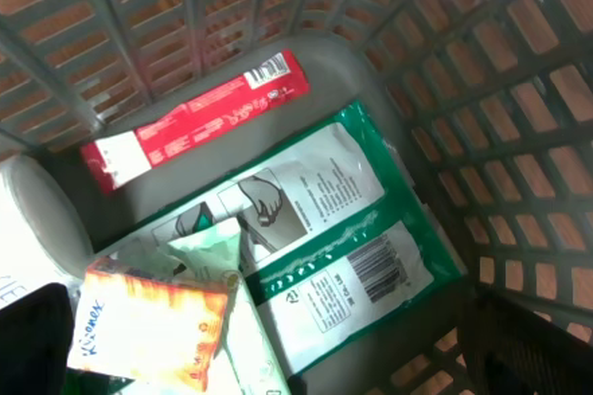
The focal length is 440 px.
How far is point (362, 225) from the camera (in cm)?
29.2
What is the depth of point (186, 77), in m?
0.276
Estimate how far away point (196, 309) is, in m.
0.222
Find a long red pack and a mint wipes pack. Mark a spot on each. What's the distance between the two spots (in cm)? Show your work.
Long red pack: at (127, 153), depth ≈ 28.0 cm
Mint wipes pack: at (344, 254), depth ≈ 28.7 cm
Gap in the image plane ≈ 15.6 cm
Depth gap = 28.7 − 28.0 = 0.7 cm
Straight-line distance = √(gap in the image plane² + depth gap²) = √(15.6² + 0.7²) = 15.6 cm
